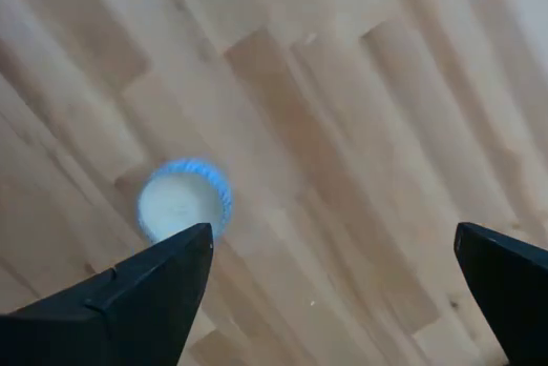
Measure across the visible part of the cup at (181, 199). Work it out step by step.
Actual size ≈ 6.2 cm
Edges: (137, 202), (232, 197)
Size in the image = √((232 − 137)² + (202 − 197)²) = 95 px
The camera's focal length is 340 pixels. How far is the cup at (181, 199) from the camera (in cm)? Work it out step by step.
Depth = focal length × actual size ÷ size in the image = 340 × 6.2 ÷ 95 = 22.2 cm
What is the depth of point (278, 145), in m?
0.263
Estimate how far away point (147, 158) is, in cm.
25.2
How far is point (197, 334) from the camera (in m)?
0.285
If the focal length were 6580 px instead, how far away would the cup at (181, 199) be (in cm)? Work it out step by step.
Depth = focal length × actual size ÷ size in the image = 6580 × 6.2 ÷ 95 = 429.4 cm
